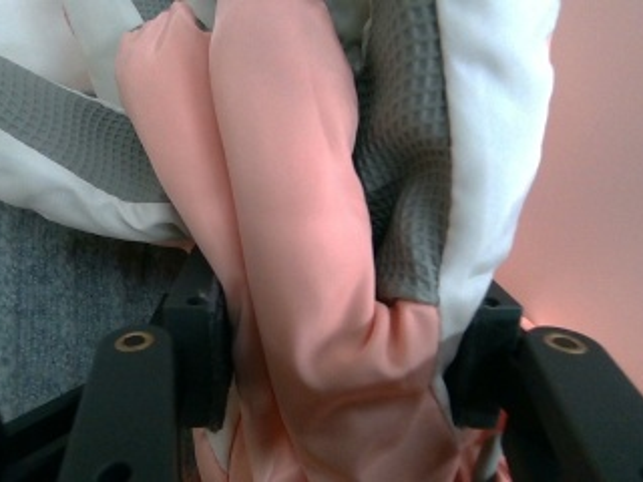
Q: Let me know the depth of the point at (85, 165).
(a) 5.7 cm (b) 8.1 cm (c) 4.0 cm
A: b
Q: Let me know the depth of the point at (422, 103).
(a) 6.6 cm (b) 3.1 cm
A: a
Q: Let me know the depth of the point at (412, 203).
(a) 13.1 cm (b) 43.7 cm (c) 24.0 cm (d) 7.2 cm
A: d
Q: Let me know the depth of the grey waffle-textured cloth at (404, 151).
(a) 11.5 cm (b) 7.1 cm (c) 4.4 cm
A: b
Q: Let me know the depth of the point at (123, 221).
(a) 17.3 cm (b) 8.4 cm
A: b
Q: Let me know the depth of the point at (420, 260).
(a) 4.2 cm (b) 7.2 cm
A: b
